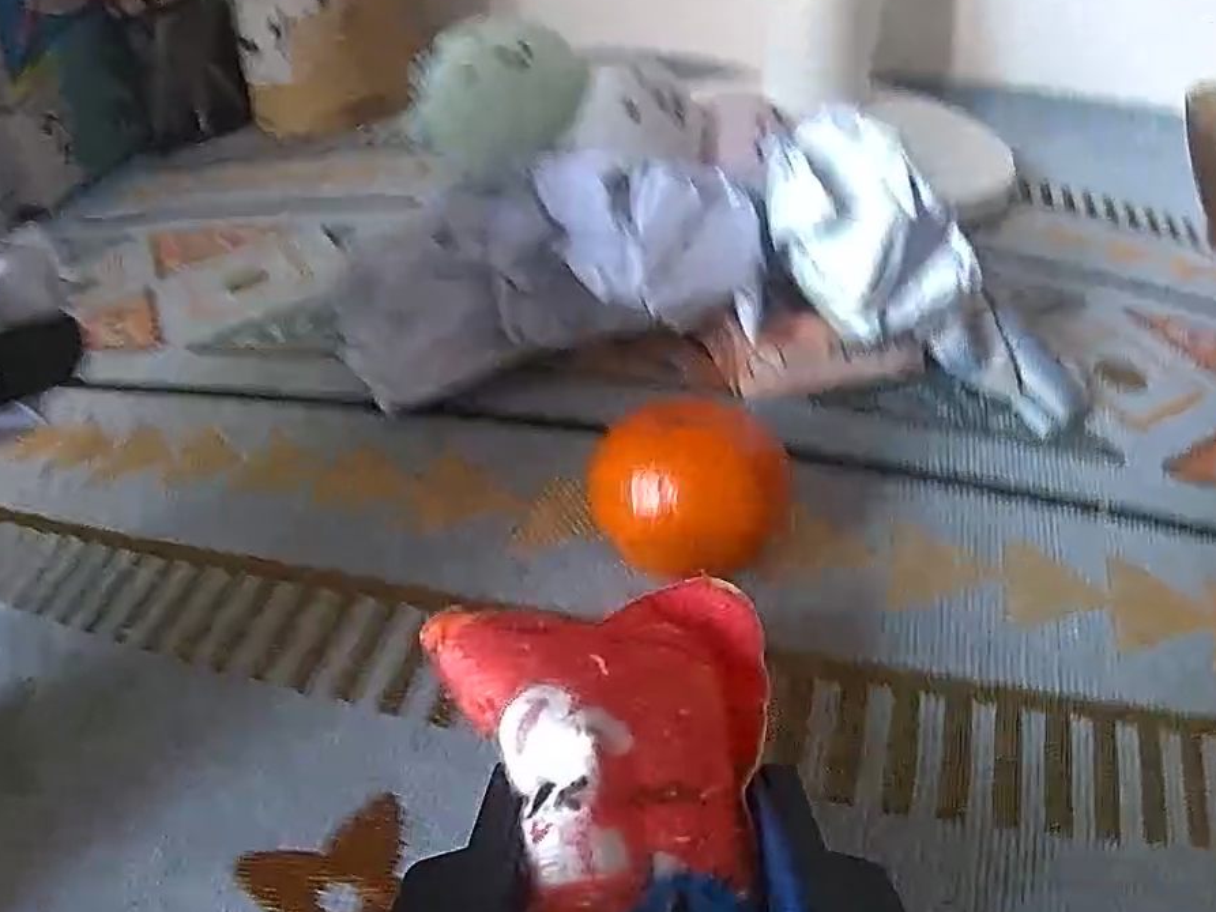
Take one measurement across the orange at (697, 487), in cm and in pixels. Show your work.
Actual size ≈ 3.8 cm
Edge pixels: (586, 487), (789, 487)
Apparent size = 789 − 586 = 203 px
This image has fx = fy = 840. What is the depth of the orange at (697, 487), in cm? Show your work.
Distance from the camera = focal length × actual size ÷ apparent size = 840 × 3.8 ÷ 203 = 15.7 cm
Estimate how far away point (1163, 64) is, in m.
0.304
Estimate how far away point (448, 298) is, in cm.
18.6
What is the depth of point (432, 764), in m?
0.142
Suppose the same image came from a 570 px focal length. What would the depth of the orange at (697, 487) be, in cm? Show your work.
Distance from the camera = focal length × actual size ÷ apparent size = 570 × 3.8 ÷ 203 = 10.7 cm
